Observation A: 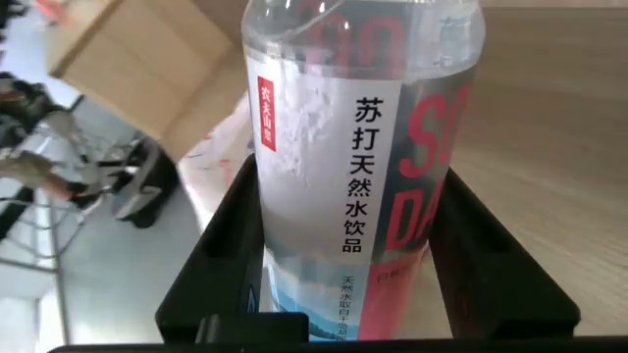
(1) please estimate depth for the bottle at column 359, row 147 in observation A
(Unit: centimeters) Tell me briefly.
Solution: I'd estimate 7.0 cm.
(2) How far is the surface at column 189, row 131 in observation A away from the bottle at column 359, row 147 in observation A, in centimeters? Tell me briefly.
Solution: Approximately 81.4 cm.
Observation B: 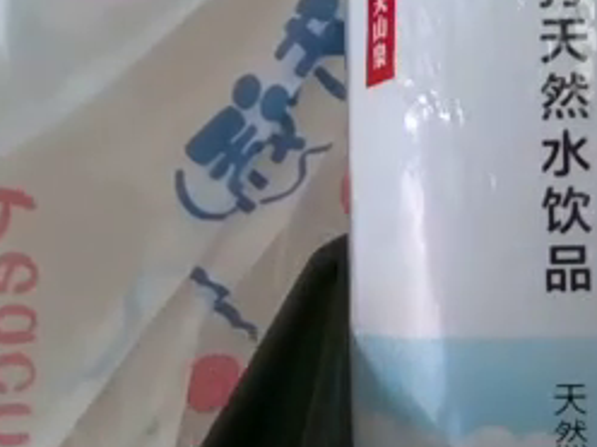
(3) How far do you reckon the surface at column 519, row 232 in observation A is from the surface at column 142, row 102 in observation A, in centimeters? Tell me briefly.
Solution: That's roughly 83.5 cm.
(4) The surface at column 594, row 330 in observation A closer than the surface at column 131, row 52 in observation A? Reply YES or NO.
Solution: YES
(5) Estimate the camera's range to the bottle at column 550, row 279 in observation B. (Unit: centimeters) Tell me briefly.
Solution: It's about 7.7 cm away.
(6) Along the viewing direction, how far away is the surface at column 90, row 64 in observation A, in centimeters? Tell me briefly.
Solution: The depth is 72.3 cm.
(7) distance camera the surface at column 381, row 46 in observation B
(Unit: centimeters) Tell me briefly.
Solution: Estimated at 9.2 cm.
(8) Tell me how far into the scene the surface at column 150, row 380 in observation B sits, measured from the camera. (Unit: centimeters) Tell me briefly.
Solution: About 21.8 cm.
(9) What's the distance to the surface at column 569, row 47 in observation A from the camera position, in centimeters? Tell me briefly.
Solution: Roughly 36.4 cm from the viewpoint.
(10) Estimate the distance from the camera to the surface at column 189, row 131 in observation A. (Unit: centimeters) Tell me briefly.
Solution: That's 81.2 cm.
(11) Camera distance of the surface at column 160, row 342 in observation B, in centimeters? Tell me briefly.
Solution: Maybe 21.9 cm.
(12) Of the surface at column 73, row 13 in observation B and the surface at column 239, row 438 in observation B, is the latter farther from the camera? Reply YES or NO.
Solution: NO
